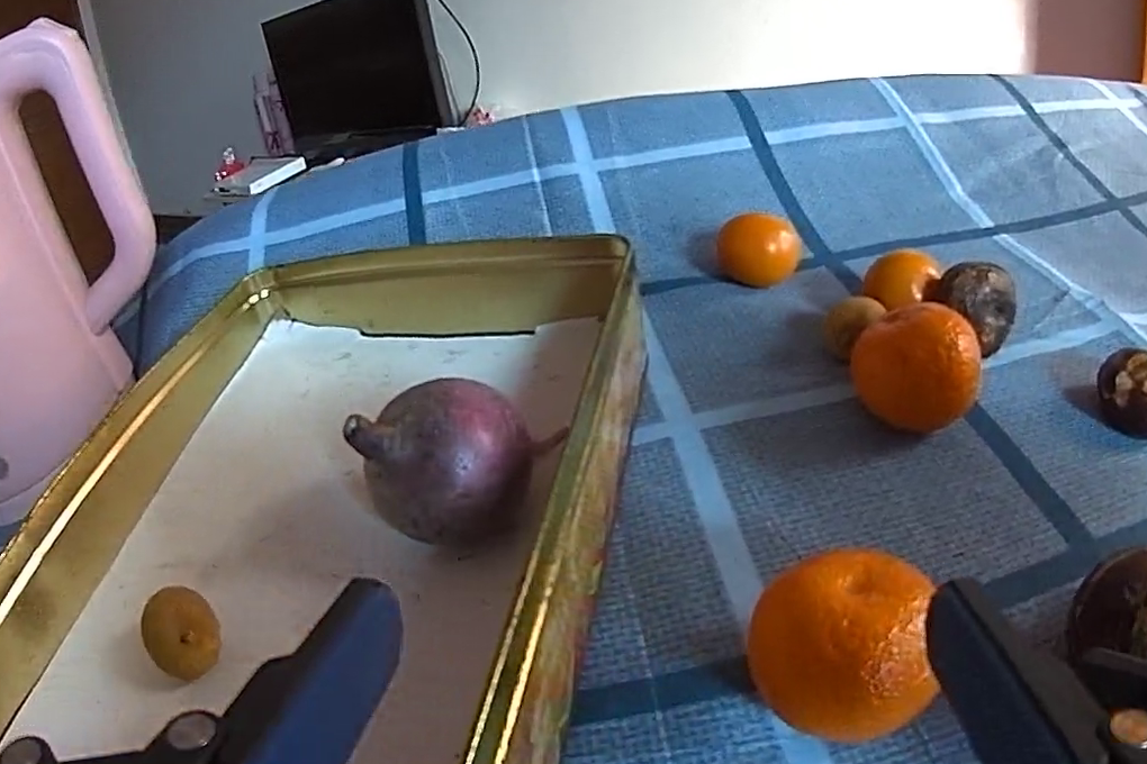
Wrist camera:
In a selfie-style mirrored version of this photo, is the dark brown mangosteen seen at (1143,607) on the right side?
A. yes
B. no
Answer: B
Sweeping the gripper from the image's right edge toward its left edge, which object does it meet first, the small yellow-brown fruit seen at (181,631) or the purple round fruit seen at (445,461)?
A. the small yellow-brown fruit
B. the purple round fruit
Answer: B
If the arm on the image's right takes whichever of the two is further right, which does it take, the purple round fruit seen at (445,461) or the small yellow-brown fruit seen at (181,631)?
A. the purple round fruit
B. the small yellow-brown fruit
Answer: A
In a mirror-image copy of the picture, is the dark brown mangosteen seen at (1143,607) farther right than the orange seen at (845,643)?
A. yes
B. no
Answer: B
